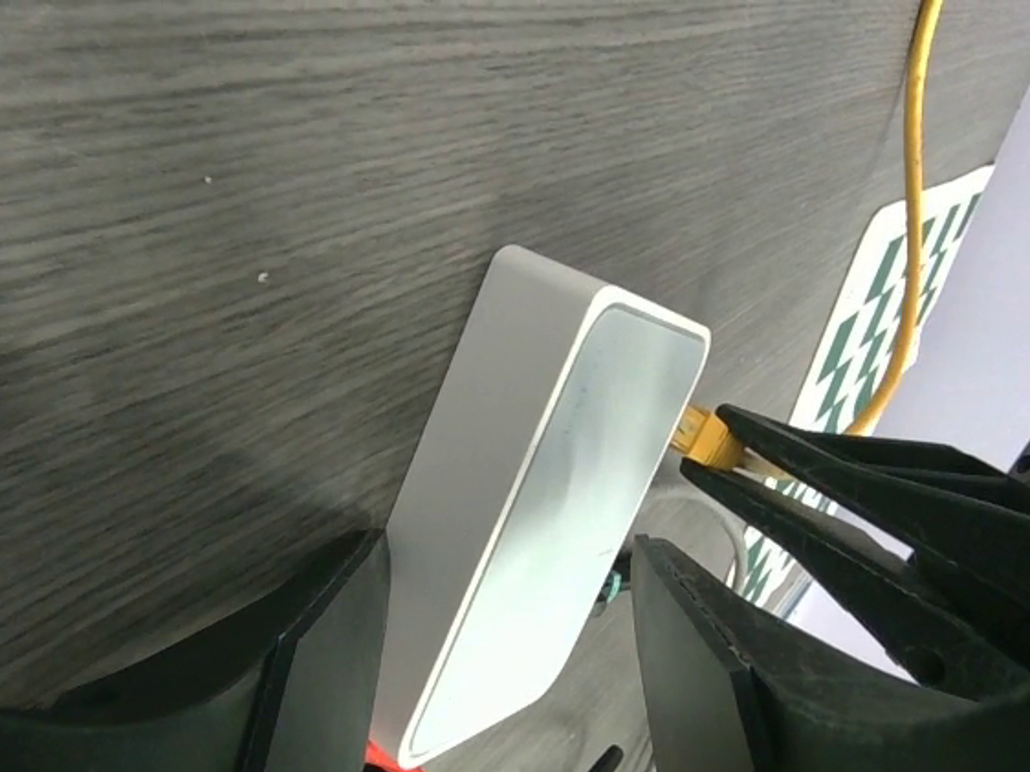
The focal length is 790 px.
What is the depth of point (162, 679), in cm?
7.5
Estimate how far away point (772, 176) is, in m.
0.235
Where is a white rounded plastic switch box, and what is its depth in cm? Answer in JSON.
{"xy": [576, 365], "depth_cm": 13.8}
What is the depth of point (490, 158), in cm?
12.9
